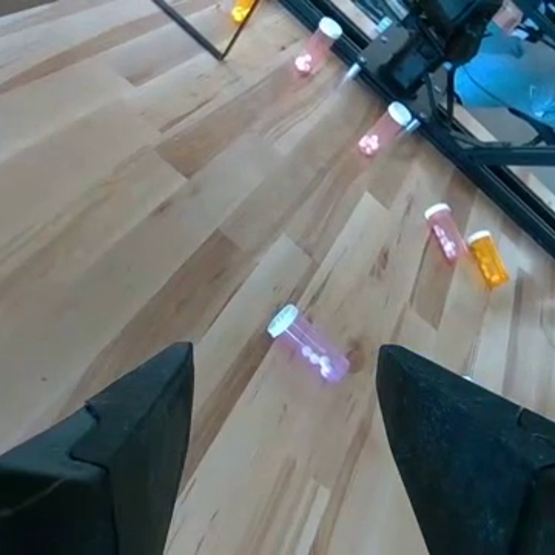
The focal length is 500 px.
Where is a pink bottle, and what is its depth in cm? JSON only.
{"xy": [289, 329], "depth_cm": 36.5}
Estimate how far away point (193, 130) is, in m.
0.439
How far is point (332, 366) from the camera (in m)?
0.376
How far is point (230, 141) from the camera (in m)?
0.458
